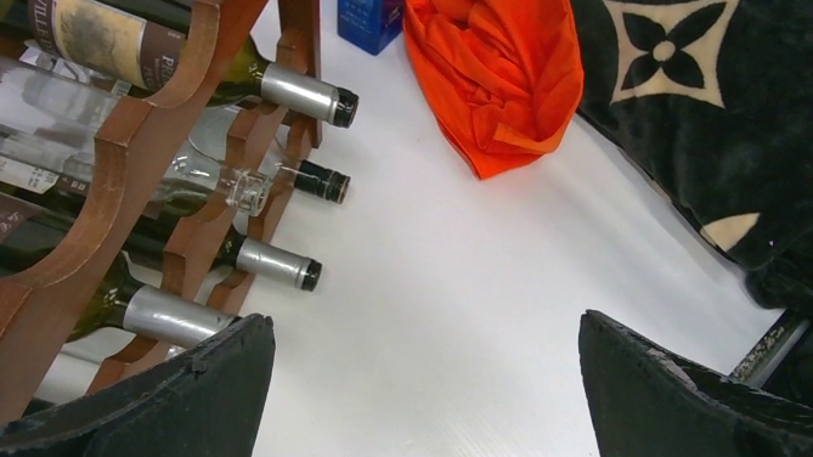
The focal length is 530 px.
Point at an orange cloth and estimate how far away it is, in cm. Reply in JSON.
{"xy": [492, 46], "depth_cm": 57.7}
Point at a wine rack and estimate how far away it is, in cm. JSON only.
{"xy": [16, 326], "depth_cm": 19.3}
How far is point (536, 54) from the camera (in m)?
0.562
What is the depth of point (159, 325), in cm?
29.6
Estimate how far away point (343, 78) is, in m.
0.602
